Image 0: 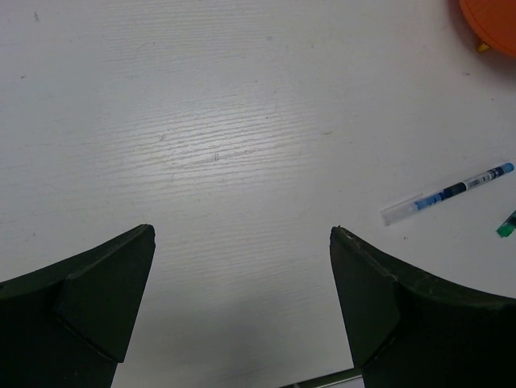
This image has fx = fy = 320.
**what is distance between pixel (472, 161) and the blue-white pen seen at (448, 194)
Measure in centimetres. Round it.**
Roughly 5cm.

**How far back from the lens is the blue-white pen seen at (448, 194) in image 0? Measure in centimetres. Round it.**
29cm, roughly.

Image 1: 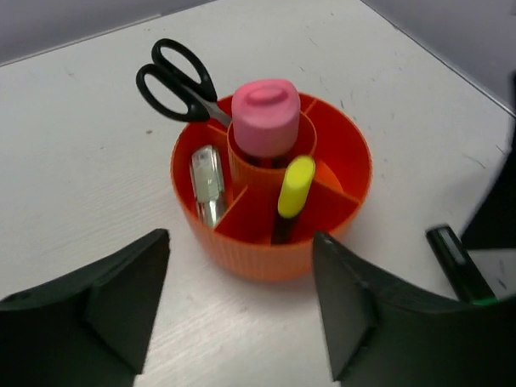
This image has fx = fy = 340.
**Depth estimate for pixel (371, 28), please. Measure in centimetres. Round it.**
Maybe 49cm.

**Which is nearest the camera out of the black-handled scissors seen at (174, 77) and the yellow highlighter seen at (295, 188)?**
The yellow highlighter is nearer the lens.

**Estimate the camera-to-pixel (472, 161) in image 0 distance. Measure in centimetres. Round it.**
Maybe 30cm.

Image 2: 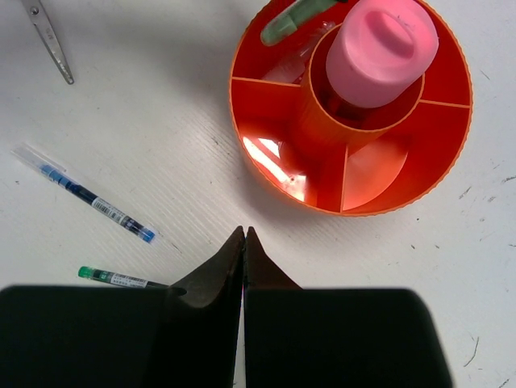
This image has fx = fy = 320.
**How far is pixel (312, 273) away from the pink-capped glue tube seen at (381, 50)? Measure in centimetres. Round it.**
approx 19cm

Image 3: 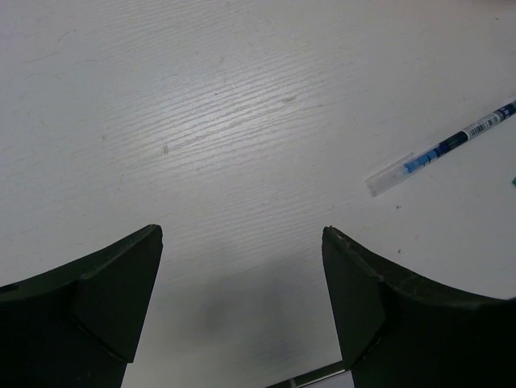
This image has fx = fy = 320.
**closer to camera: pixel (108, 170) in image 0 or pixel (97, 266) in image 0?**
I'd say pixel (97, 266) in image 0.

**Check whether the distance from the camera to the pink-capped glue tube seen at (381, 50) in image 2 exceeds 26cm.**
no

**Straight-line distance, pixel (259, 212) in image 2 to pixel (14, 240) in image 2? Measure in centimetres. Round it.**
~21cm

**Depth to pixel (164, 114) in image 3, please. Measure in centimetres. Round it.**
Approximately 24cm.

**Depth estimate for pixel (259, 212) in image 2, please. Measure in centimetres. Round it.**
It's roughly 28cm from the lens.

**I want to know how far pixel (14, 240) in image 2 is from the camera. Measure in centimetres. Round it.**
27cm, roughly.

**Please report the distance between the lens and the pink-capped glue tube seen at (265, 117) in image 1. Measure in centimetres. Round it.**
It's about 19cm away.

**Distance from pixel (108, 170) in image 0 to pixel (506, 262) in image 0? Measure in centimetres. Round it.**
Close to 38cm.

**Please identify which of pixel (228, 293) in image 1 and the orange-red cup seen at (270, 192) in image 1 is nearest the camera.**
The orange-red cup seen at (270, 192) in image 1 is nearer the lens.

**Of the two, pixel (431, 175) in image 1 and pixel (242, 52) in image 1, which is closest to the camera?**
Pixel (431, 175) in image 1, I think.

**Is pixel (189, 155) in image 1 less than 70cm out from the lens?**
yes

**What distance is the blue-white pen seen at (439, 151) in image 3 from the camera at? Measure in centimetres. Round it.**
The depth is 24cm.

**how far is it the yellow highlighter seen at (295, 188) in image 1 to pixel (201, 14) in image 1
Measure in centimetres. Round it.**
approx 43cm

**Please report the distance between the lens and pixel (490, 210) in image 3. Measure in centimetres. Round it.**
Estimated at 25cm.

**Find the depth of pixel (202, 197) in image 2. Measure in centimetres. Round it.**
That's 28cm.

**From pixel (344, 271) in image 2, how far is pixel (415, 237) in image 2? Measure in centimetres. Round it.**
It comes to 7cm.

